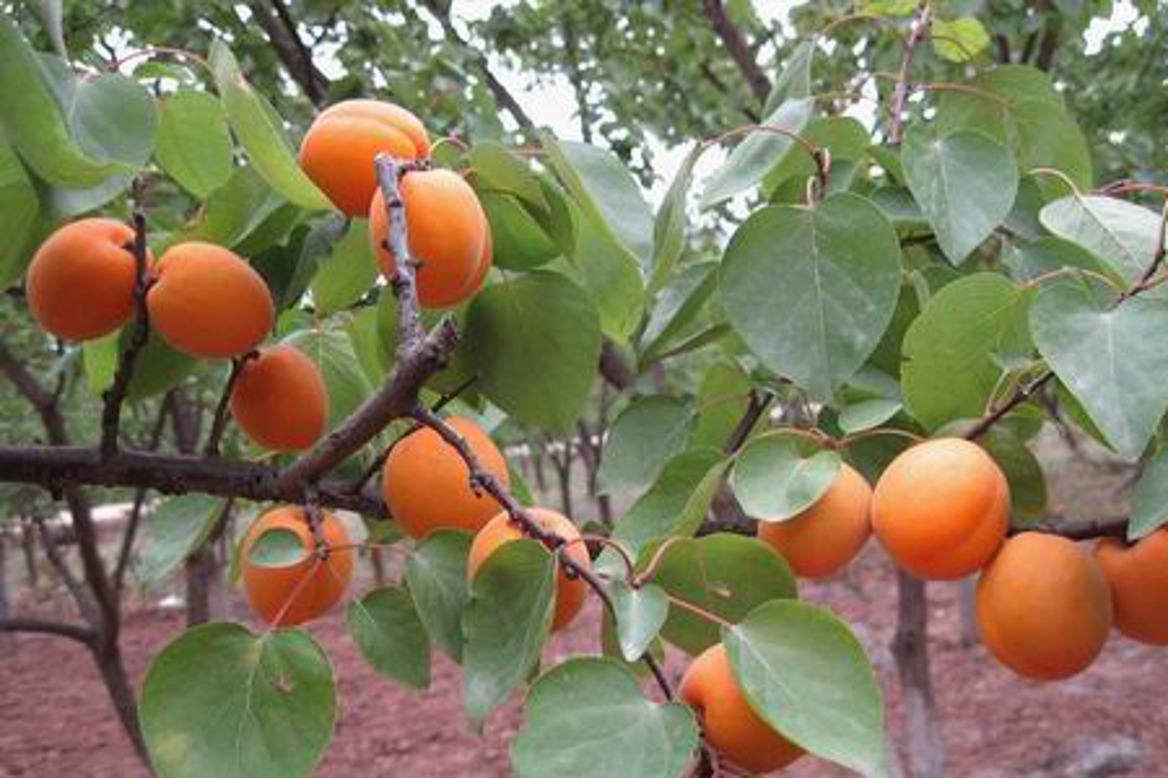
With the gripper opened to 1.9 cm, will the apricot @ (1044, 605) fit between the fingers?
no
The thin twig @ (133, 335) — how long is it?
around 9.4 cm
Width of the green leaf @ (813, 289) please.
around 6.1 cm
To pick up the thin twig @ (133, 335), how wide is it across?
around 0.5 cm
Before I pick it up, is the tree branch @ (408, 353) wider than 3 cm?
no
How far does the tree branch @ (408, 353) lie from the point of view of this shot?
around 48.8 cm
